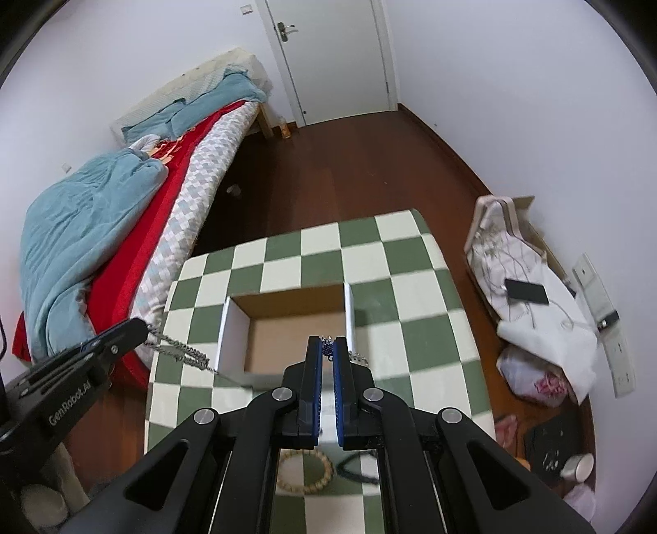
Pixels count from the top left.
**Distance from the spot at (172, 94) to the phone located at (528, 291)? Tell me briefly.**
Close to 259.6 cm.

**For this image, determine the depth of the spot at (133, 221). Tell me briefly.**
Approximately 62.3 cm.

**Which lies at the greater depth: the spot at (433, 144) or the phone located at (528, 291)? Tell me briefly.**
Probably the spot at (433, 144).

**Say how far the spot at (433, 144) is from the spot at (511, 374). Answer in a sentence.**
They're about 147.9 cm apart.

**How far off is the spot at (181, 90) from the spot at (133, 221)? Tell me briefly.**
~168.6 cm

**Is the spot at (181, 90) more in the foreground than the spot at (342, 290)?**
No

